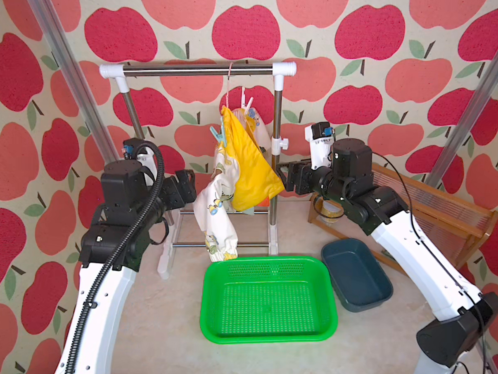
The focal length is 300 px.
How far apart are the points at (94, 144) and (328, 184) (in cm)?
82.9
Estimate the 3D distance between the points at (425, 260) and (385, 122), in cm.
70.8
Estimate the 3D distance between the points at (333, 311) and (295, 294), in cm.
15.9
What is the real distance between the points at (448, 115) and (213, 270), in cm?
90.4
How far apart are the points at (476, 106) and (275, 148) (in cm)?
64.4
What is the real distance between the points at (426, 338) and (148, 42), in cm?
96.4
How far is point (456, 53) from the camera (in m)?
0.85
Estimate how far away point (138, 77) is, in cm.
89.8
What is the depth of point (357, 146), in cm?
53.4
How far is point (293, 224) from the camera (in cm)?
116.3
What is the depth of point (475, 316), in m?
0.44
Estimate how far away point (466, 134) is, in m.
1.00
